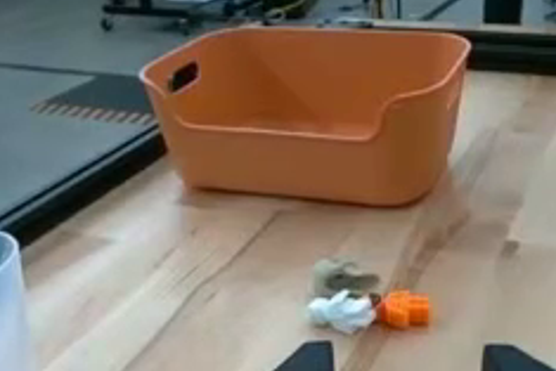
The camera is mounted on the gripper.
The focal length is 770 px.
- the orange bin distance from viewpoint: 23.7 in
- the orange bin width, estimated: 7.5 in
